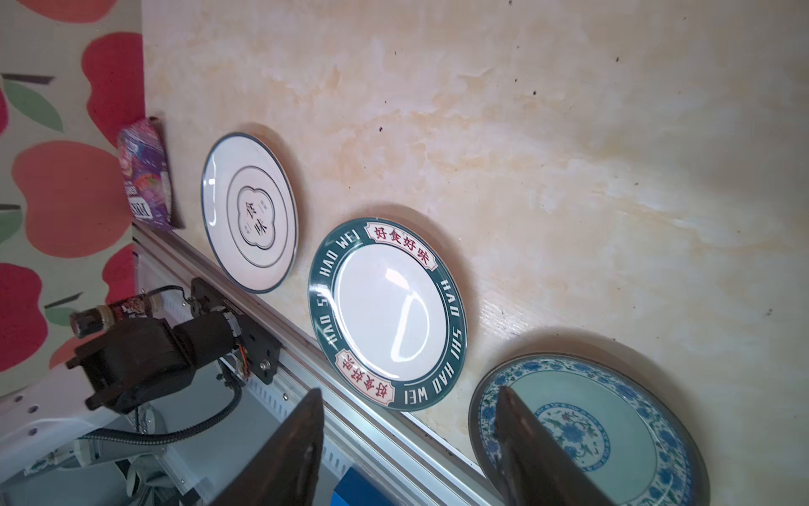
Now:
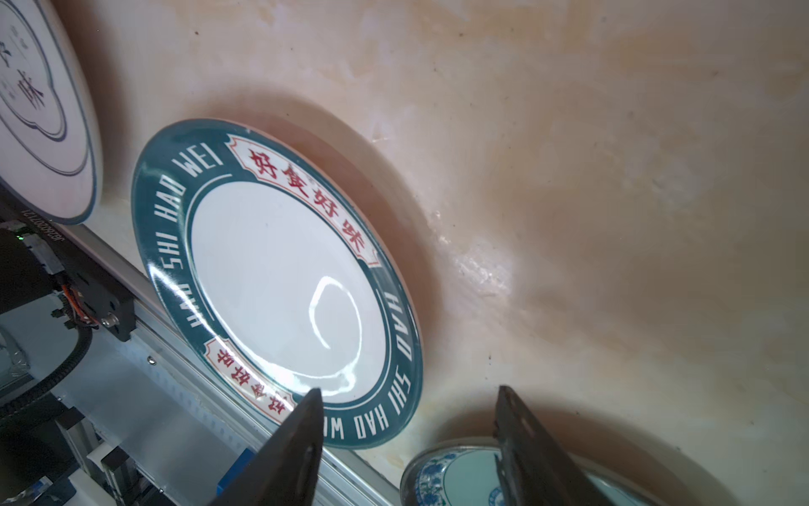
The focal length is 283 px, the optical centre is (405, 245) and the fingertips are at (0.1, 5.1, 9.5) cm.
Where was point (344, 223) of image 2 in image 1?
[418, 250]
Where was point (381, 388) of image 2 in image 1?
[446, 353]
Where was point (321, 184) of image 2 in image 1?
[408, 233]
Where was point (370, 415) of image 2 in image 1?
[442, 374]
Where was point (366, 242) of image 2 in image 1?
[429, 255]
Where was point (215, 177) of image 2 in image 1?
[354, 246]
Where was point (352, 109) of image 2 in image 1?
[417, 203]
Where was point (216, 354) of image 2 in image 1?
[342, 362]
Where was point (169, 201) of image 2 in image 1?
[328, 264]
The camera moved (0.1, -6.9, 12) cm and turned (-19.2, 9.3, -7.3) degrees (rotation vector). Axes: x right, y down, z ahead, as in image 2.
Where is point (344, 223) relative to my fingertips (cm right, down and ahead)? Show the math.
In image 1: (418, 250)
Lens distortion: small
Without the rotation = (418, 250) rotated by (19.2, -9.3, 7.3) degrees = (377, 150)
Shift in y = 150 − 223 = -73 px
Pixels from centre = 150 − 245 = -95 px
Depth = (focal length × move down − pixels from centre × move ahead) ÷ shift = (283 × (-6.9) − (-95) × 12) ÷ (-73) = (-1952.7 − (-1140)) ÷ (-73) = -812.7 ÷ (-73) = 11.1 cm
Right of the camera = (x − centre x) × depth ÷ focal length = (344 − 405) × 11.1 ÷ 283 = -2.4 cm
Down from the camera = (y − centre y) × depth ÷ focal length = (223 − 245) × 11.1 ÷ 283 = -0.9 cm
From the fingertips = (right, down, depth) − fingertips = (-2.4, -0.9, 11.1) − (0.1, 5.1, 9.5) = (-2.5, -6.0, 1.6) cm
Between the fingers? no
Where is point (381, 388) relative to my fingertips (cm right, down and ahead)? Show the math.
In image 1: (446, 353)
Lens distortion: small
Without the rotation = (446, 353) rotated by (19.2, -9.3, 7.3) degrees = (391, 254)
Shift in y = 254 − 388 = -134 px
Pixels from centre = 254 − 245 = 9 px
Depth = (focal length × move down − pixels from centre × move ahead) ÷ shift = (283 × (-6.9) − 9 × 12) ÷ (-134) = (-1952.7 − 108) ÷ (-134) = -2060.7 ÷ (-134) = 15.4 cm
Right of the camera ≈ -1.3 cm
Down from the camera ≈ 7.3 cm
From the fingertips = (right, down, depth) − fingertips = (-1.3, 7.3, 15.4) − (0.1, 5.1, 9.5) = (-1.4, 2.2, 5.9) cm
Between the fingers? no
